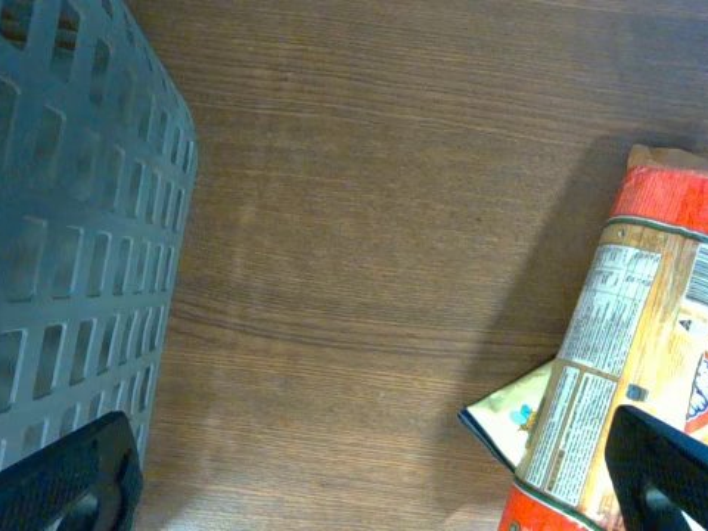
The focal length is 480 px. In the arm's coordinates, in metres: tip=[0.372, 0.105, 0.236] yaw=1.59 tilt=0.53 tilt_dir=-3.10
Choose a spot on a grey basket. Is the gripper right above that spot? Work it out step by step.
Grey basket: pixel (50, 133)
Going straight down, the gripper lands at: (378, 339)
Offset right in the picture ≈ -0.112 m
Offset up in the picture ≈ 0.083 m
Picture right, in the arm's axes = (cos(yaw), sin(yaw)) = (cos(1.59), sin(1.59)) = (-0.019, 1.000)
Picture up, in the arm's axes = (-sin(yaw), cos(yaw)) = (-1.000, -0.019)
Move = offset right × picture right + offset up × picture up = -0.112 × (-0.019, 1.000) + 0.083 × (-1.000, -0.019) = (-0.081, -0.114) m
Goal = tip + move = (0.372, 0.105) + (-0.081, -0.114) = (0.291, -0.009) m
Length of the move = √((-0.081)² + (-0.114)²) = 0.140 m
Lined up (within 0.02 m)? 0.140 ≥ 0.02, so no
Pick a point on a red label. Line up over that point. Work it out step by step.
Red label: pixel (705, 204)
Going straight down, the gripper lands at: (378, 339)
Offset right in the picture ≈ 0.202 m
Offset up in the picture ≈ 0.088 m
Picture right, in the arm's axes = (cos(yaw), sin(yaw)) = (cos(1.59), sin(1.59)) = (-0.019, 1.000)
Picture up, in the arm's axes = (-sin(yaw), cos(yaw)) = (-1.000, -0.019)
Move = offset right × picture right + offset up × picture up = 0.202 × (-0.019, 1.000) + 0.088 × (-1.000, -0.019) = (-0.092, 0.200) m
Goal = tip + move = (0.372, 0.105) + (-0.092, 0.200) = (0.280, 0.305) m
Length of the move = √((-0.092)² + 0.200²) = 0.220 m
Already lined up (within 0.02 m)? 0.220 ≥ 0.02, so no
